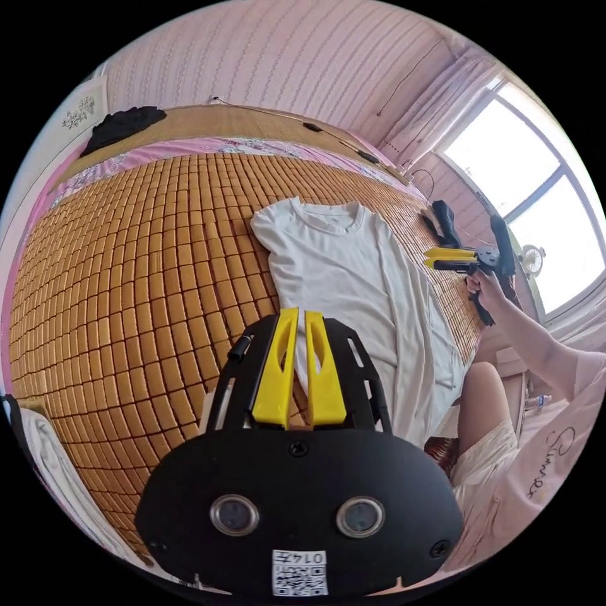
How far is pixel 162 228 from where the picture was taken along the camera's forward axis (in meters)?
0.236

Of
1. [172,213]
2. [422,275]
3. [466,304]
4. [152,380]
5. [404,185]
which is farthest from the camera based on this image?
[404,185]

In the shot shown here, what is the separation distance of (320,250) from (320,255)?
0.056ft

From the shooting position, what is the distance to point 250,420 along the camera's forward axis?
0.197 ft

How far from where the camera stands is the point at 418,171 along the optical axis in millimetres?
1354

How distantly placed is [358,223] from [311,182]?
0.199 meters

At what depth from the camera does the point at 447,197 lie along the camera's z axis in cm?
123.4

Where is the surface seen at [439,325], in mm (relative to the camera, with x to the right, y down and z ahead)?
(389, 49, 431)

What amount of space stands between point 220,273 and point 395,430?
410mm

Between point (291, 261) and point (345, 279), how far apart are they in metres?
0.114

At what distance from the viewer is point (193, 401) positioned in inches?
6.90

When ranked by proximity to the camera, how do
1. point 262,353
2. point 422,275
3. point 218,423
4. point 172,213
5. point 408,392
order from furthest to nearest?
point 422,275 → point 408,392 → point 172,213 → point 262,353 → point 218,423

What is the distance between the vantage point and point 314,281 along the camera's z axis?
31.0 centimetres

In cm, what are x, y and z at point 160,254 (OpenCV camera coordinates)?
(-23.5, -8.7, 22.1)

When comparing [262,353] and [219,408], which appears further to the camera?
[262,353]

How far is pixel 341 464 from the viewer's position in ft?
0.133

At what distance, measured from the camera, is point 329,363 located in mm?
81

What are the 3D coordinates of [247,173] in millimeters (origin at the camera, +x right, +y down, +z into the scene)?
(-154, -357, 377)

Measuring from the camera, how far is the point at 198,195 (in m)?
0.291

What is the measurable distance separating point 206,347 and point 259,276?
0.136 meters

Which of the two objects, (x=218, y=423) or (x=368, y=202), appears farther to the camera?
(x=368, y=202)

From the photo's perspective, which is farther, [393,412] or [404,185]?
[404,185]

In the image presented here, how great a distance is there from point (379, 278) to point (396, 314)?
3.73 inches
